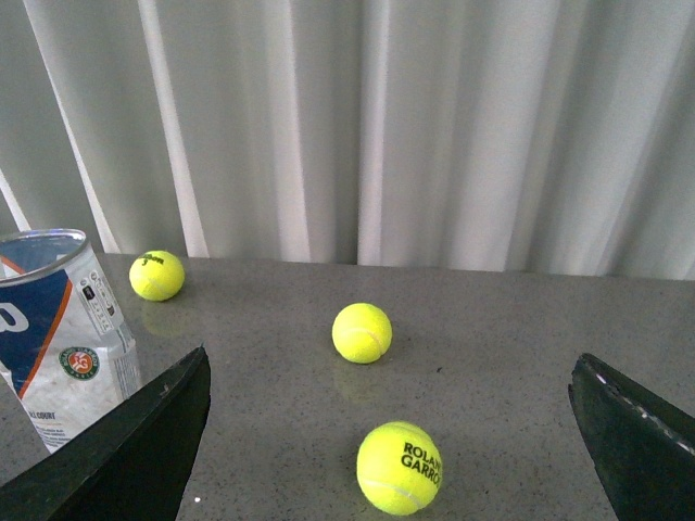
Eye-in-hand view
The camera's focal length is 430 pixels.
The estimated depth of the ball at (399,460) from the camera is three hundred thirteen millimetres.
Looking through the wrist camera, the vertical separation between the gripper's forward line and the ball at (399,460) is two hundred ten millimetres down.
Laterally, the ball at (399,460) lies away from the gripper tips by twenty-nine millimetres to the right.
Lining my fingers up with the can takes a sideways move of one hundred seventy-eight millimetres to the left.
From the lens, the can is about two hundred sixty-one millimetres away.
